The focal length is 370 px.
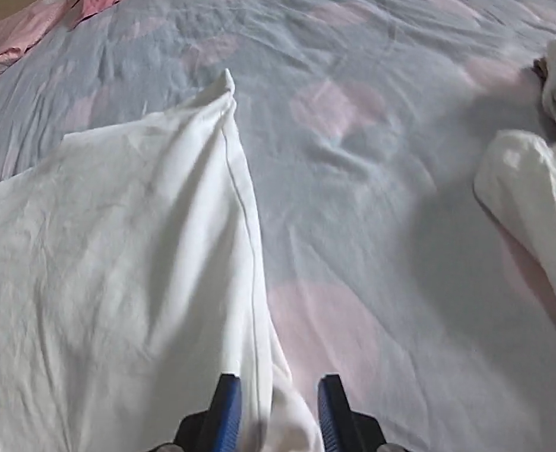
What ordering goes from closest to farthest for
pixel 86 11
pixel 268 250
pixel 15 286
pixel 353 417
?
pixel 353 417, pixel 268 250, pixel 15 286, pixel 86 11

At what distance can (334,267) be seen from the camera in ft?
0.622

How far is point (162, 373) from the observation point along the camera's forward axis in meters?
0.163

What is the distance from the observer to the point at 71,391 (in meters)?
0.181

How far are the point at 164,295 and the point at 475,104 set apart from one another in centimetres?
25.8

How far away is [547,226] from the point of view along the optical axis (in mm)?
144

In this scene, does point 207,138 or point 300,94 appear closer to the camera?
point 207,138

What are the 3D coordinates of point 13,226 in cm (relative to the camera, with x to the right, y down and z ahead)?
(-25.3, -1.1, 28.3)

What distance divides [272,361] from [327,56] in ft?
0.885

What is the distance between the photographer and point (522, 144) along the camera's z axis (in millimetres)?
166

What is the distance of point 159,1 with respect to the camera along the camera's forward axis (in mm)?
529

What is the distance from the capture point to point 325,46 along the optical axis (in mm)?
322

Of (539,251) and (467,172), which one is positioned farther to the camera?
(467,172)

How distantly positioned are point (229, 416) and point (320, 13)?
16.22 inches

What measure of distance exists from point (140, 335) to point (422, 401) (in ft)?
0.481

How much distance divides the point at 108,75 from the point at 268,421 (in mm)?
433

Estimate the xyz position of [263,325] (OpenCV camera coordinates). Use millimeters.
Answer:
(-7, 46, 166)

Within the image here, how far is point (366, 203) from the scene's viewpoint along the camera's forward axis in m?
0.208

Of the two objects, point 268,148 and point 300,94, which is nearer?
point 268,148

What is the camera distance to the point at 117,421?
0.539ft

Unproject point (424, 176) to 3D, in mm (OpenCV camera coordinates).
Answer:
(90, -33, 212)

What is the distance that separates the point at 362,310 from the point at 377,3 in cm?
37.4

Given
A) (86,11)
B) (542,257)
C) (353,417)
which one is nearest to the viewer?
(353,417)
